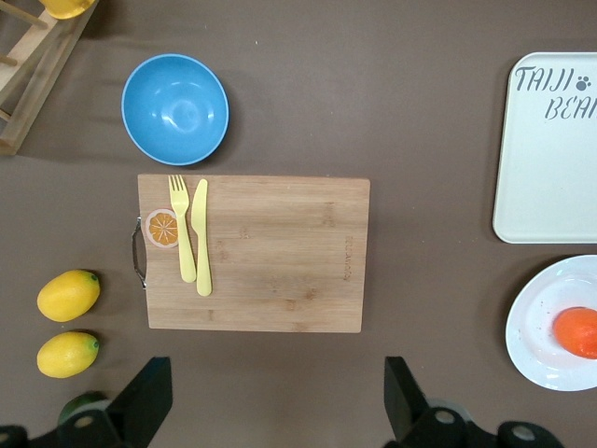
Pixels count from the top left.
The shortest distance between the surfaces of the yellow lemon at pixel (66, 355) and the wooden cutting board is 0.078m.
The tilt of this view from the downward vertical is 12 deg.
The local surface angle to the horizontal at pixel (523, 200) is 1 deg.
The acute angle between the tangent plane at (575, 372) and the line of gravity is 71 deg.
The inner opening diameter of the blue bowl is 0.123m.
